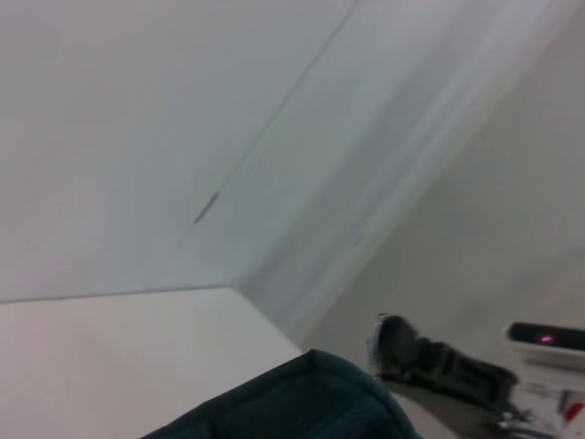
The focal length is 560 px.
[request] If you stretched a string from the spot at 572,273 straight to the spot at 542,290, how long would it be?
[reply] Looks like 9.4 cm.
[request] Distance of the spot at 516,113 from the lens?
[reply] Its depth is about 158.4 cm.
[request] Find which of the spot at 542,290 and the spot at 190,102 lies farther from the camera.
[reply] It would be the spot at 542,290.
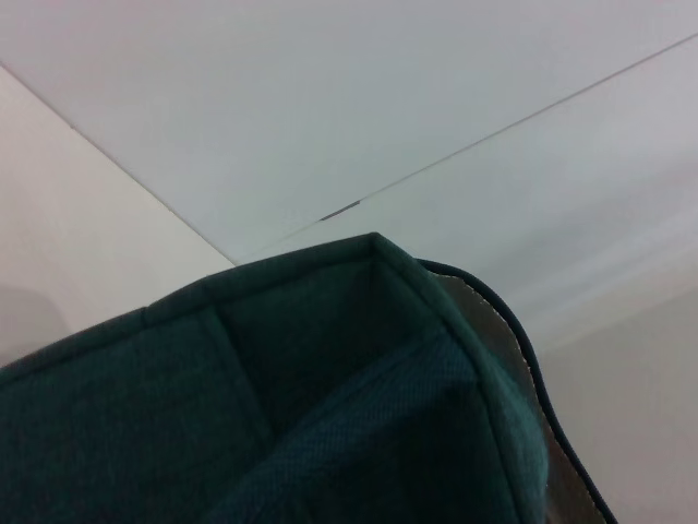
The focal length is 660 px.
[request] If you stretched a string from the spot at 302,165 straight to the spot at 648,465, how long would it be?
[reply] Looks like 138.3 cm.
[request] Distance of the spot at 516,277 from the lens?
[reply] Its depth is about 105.4 cm.
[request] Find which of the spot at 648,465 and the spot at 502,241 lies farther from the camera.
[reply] It would be the spot at 648,465.
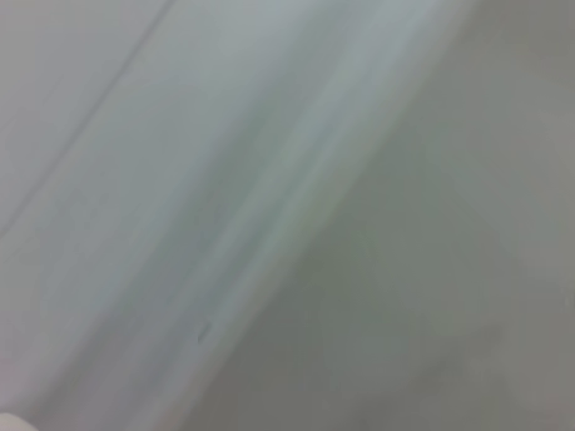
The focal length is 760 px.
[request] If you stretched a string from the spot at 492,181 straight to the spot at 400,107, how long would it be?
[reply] Looks like 26.7 cm.
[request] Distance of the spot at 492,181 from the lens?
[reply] Its depth is about 170.8 cm.
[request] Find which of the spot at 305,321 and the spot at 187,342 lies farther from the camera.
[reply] It would be the spot at 305,321.
